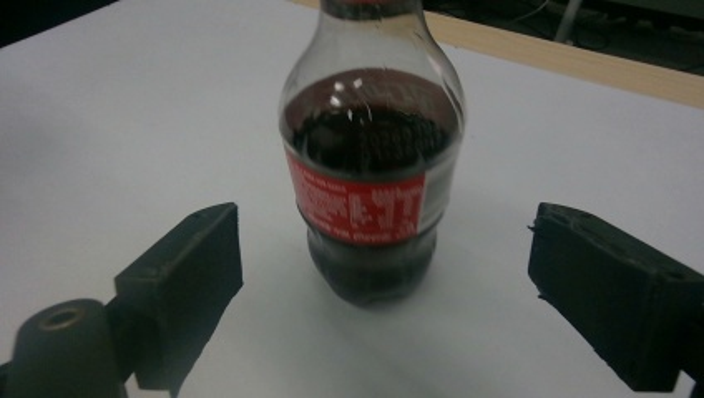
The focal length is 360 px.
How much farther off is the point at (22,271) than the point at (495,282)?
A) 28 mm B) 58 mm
A
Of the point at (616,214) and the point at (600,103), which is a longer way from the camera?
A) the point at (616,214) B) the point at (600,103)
B
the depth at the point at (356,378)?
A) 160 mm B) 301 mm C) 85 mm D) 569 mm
A
